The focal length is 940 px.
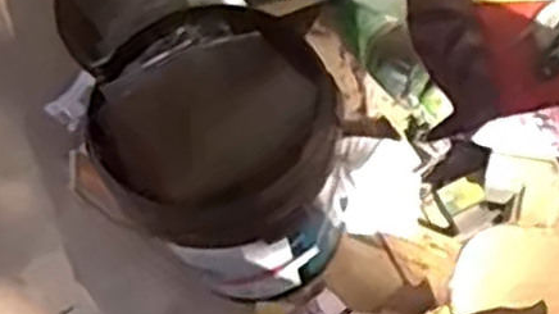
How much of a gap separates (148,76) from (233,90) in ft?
0.488

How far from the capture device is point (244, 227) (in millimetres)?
1423

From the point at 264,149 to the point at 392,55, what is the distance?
42.2cm

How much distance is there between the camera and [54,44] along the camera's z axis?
2.120 meters

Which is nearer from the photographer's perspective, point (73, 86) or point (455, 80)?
point (455, 80)

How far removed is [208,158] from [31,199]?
68.5cm

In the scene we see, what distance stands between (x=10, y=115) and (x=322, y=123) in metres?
0.944

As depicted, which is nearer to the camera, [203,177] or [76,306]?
[203,177]

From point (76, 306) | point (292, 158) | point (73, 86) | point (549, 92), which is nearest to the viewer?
point (549, 92)

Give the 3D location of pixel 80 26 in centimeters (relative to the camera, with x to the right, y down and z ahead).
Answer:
(-42.1, -27.7, 208.3)

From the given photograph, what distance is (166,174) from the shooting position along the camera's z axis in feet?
4.612

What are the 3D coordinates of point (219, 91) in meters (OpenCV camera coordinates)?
(-0.089, -0.099, 1.465)

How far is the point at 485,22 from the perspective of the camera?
3.128ft

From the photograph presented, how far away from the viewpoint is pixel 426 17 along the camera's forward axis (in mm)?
992

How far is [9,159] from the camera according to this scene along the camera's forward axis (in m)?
2.024

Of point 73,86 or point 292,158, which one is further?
point 73,86

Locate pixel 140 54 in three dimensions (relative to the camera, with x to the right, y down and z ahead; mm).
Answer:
(-217, -161, 1533)

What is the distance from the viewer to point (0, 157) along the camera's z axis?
2.024 metres

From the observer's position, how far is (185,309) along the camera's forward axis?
5.862 ft

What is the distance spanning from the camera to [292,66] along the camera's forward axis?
1.454 metres

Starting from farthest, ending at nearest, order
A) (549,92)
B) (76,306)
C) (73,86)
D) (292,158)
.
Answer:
(73,86), (76,306), (292,158), (549,92)

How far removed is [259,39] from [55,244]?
68.0 cm

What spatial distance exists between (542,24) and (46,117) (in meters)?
1.349
